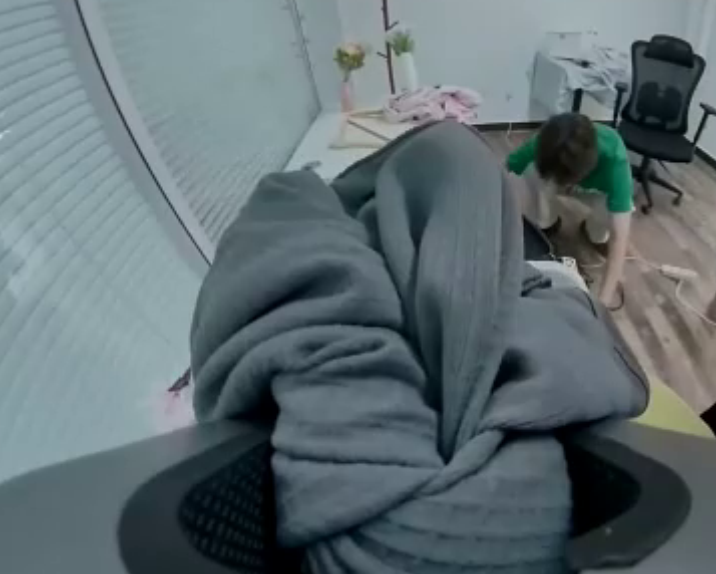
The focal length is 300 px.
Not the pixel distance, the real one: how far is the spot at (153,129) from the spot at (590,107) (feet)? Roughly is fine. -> ~10 feet
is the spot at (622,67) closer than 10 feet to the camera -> Yes
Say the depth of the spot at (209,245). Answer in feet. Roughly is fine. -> ~2 feet
